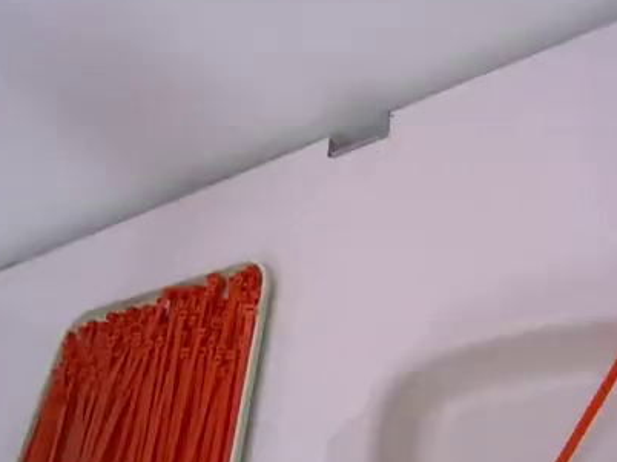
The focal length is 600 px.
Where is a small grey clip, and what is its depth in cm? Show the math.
Position in the image: (353, 138)
Edge pixels: (328, 149), (388, 124)
Span in the image = √((388 - 328)² + (149 - 124)²) = 65 px
True span ≈ 6.4 cm
Depth = focal length · true span / span in the image = 600 · 6.4 / 65 = 59.1 cm
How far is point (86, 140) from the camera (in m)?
0.628
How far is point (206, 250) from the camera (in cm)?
58.3
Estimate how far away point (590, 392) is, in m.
0.326
